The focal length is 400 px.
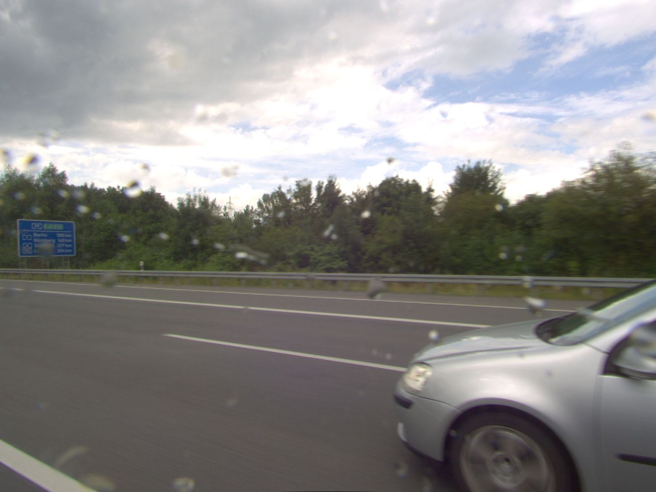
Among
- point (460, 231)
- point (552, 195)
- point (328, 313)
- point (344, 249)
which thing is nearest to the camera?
point (328, 313)

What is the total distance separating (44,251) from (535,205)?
3966 centimetres

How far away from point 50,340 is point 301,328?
4775 mm

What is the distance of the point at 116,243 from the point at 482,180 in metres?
42.5

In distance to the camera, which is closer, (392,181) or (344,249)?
(344,249)

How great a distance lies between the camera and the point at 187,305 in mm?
12901

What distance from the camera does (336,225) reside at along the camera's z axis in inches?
1257

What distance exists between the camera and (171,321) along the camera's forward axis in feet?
32.0

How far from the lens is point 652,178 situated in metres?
21.5

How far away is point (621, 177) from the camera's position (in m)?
21.0

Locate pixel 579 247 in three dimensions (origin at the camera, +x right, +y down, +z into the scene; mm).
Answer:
(14198, 116, 22801)

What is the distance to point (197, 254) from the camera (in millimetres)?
39679

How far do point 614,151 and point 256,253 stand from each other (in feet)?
83.7

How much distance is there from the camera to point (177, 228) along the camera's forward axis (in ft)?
133

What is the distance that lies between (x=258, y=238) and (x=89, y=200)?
37420mm

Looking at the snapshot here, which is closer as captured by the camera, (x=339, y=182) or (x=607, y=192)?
(x=607, y=192)

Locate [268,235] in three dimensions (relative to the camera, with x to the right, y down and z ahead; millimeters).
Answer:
(-5254, -862, 35723)

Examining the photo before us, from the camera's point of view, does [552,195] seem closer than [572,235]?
No

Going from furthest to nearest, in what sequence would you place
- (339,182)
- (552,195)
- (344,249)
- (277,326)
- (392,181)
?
(339,182)
(392,181)
(344,249)
(552,195)
(277,326)

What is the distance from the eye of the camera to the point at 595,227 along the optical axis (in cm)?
2230

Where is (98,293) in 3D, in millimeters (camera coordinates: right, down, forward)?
(-9962, 1983, 17389)

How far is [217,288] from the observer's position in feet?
67.7

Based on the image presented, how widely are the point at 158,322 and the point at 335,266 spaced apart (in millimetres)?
20062
